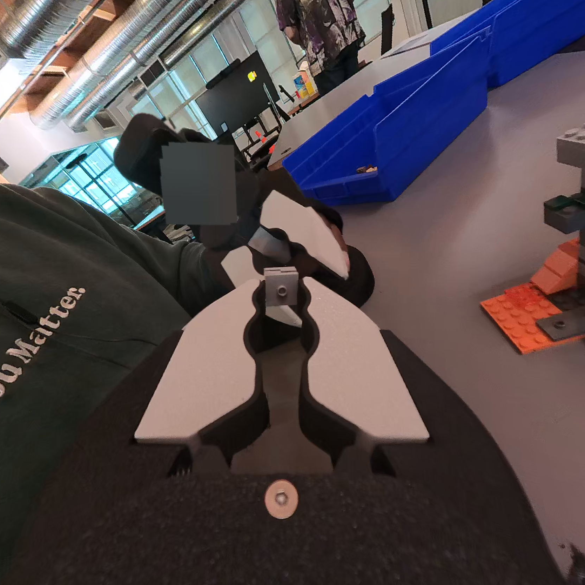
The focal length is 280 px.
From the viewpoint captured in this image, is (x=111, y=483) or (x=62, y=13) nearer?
(x=111, y=483)

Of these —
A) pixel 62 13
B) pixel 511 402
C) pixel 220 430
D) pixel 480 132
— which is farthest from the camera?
pixel 62 13

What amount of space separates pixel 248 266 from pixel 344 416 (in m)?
0.155

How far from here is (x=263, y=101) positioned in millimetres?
4674

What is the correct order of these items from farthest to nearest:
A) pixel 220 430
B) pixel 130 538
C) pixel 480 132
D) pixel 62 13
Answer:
pixel 62 13 > pixel 480 132 > pixel 220 430 > pixel 130 538

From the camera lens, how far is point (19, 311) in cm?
22.4

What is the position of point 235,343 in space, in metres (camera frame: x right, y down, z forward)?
(-0.018, 0.016, 0.088)

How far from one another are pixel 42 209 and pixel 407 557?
0.419m

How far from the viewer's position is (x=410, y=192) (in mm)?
403

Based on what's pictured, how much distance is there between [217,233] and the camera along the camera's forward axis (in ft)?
0.777

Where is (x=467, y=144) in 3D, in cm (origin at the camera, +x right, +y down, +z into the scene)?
(24.9, -21.1, 42.4)

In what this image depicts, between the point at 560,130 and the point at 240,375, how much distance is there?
0.452 metres

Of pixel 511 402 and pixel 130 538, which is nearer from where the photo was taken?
pixel 130 538

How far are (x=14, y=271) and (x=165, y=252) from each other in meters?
0.181

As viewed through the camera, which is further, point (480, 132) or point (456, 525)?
point (480, 132)

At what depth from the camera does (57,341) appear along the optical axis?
0.224m

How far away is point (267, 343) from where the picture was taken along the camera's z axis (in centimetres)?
29.7

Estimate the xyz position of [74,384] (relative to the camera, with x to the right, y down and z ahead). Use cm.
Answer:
(-16.8, 7.1, 20.8)

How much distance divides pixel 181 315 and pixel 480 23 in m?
0.844

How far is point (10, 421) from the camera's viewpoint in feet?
0.572

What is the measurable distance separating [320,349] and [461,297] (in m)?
0.189

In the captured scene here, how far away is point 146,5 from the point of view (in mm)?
3988

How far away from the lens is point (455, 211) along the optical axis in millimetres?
320
